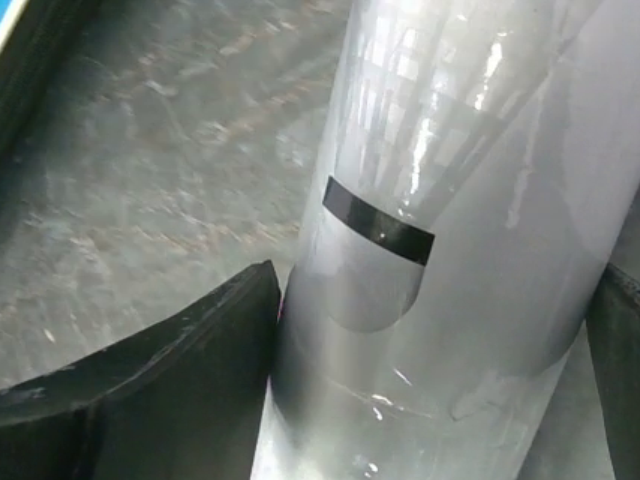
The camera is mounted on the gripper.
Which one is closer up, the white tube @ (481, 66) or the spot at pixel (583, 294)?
the white tube @ (481, 66)
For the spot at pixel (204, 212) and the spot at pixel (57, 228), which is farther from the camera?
the spot at pixel (57, 228)
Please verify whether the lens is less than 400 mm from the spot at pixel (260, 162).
yes
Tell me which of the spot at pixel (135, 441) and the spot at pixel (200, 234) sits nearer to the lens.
the spot at pixel (135, 441)
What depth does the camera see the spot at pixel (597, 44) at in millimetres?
97 mm
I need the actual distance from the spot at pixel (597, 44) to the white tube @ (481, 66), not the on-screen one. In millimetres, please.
19 mm
